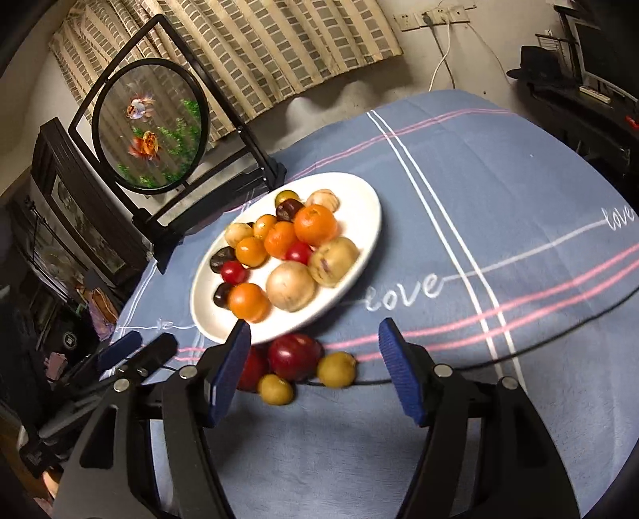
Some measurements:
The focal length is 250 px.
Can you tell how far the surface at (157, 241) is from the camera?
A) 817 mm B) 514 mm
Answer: B)
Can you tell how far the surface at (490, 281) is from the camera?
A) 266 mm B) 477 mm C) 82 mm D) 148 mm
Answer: D)
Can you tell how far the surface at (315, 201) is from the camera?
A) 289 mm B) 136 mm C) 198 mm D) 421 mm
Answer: A)
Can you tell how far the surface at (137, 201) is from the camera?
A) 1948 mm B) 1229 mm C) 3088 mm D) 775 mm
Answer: B)
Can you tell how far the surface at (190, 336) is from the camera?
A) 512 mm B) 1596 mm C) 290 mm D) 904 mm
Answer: C)
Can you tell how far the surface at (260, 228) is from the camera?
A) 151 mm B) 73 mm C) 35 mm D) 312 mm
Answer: D)
